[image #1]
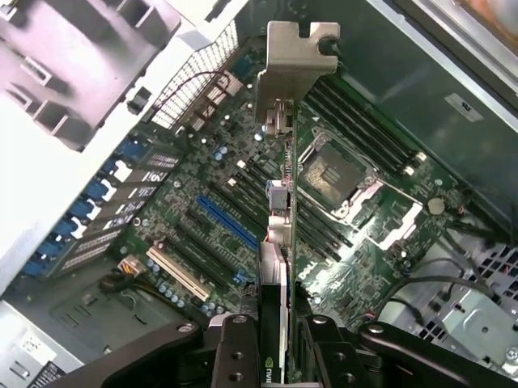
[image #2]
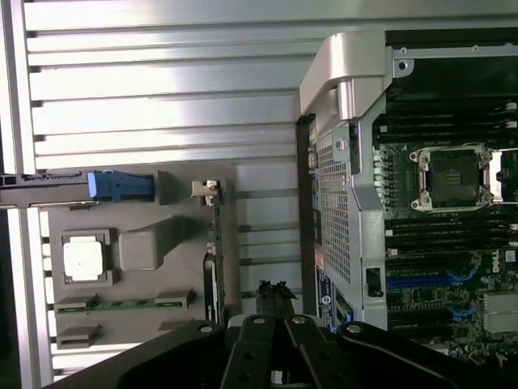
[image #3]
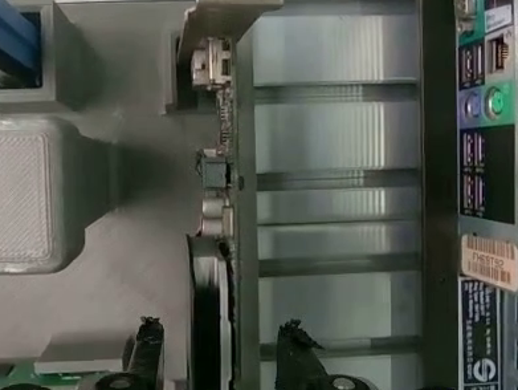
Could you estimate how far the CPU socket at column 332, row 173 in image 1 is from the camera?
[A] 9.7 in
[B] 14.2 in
[B]

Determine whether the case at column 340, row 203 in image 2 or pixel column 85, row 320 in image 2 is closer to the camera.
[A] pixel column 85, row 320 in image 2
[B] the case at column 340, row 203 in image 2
[B]

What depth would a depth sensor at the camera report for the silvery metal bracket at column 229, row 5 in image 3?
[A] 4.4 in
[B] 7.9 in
[A]

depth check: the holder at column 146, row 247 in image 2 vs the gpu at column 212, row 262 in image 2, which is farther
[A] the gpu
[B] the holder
[A]

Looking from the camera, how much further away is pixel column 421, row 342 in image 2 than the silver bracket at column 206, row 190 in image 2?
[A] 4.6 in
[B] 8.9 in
[A]

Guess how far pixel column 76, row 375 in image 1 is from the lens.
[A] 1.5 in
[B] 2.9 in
[B]

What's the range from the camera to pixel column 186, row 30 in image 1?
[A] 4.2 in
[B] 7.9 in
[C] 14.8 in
[C]

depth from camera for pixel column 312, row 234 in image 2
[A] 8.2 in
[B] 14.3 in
[B]

